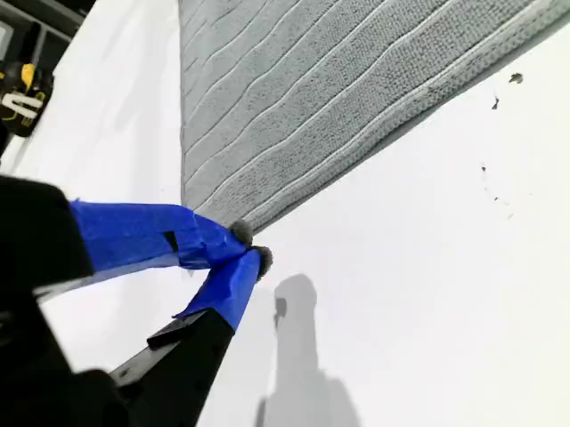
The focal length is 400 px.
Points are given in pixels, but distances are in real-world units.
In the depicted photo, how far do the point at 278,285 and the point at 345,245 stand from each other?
0.036 m

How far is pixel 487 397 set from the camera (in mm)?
103

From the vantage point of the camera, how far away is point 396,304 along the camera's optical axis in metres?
0.128

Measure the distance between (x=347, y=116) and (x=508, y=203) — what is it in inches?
2.85

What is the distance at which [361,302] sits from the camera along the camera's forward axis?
0.137 meters

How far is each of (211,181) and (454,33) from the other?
0.138 metres

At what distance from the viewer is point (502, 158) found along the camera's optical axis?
11.7 centimetres

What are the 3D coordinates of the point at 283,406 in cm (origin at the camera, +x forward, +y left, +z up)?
(14.7, 0.2, -7.1)

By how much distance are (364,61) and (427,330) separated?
0.108m

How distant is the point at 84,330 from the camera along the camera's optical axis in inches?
11.12

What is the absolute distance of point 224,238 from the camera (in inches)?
4.55

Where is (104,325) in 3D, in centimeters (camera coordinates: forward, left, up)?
(26.3, 12.0, -7.2)

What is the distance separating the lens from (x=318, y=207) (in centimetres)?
16.3

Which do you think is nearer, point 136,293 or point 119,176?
point 136,293

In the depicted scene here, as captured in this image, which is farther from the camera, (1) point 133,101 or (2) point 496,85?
(1) point 133,101

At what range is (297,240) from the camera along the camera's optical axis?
0.166m

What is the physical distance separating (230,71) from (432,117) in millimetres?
146

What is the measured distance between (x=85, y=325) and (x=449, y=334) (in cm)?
25.7

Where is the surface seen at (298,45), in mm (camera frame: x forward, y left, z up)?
(201, -5, 84)

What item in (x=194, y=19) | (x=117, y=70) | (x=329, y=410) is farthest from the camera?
(x=117, y=70)

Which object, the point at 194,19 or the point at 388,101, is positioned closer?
the point at 388,101

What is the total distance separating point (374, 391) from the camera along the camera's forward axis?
125mm

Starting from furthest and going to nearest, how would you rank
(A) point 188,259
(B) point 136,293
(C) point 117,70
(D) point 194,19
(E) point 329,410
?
1. (C) point 117,70
2. (D) point 194,19
3. (B) point 136,293
4. (E) point 329,410
5. (A) point 188,259
